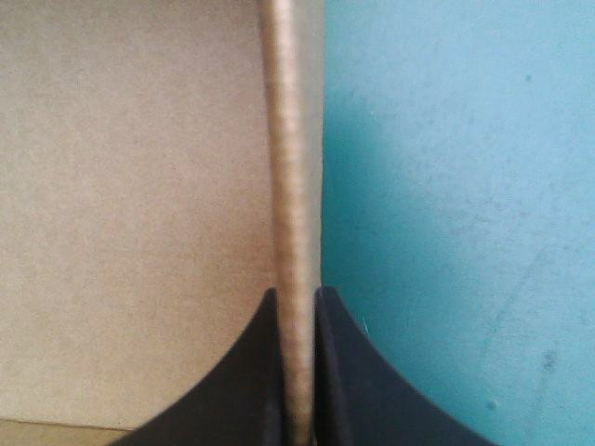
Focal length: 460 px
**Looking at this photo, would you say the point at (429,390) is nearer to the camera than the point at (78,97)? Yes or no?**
no

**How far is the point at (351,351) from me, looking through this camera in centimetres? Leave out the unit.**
8.7

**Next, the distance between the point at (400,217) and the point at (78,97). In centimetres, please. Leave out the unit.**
17.6

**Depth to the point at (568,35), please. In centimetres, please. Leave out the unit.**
23.9

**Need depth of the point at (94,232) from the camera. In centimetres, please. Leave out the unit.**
16.7

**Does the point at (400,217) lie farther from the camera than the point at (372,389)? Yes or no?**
yes

